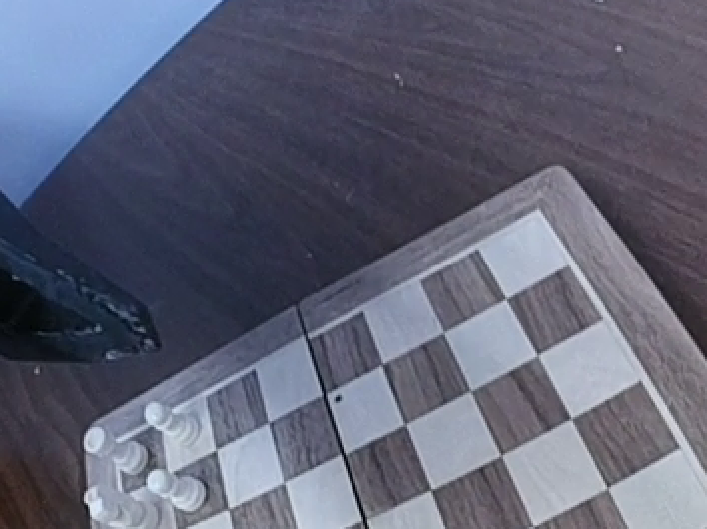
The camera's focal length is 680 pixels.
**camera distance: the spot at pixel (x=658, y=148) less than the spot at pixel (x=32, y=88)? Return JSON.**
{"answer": true}

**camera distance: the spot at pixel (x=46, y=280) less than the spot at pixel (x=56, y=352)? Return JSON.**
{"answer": true}

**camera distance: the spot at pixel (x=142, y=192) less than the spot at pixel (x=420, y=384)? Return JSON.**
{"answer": false}

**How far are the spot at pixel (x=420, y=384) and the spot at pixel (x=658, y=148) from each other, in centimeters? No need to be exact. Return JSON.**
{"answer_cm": 17}

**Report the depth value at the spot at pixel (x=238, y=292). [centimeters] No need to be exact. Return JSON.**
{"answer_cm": 38}

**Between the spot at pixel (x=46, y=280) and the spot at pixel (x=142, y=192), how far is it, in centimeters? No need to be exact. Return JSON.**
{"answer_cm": 36}

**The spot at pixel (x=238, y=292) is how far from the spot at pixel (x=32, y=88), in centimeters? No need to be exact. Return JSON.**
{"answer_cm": 36}

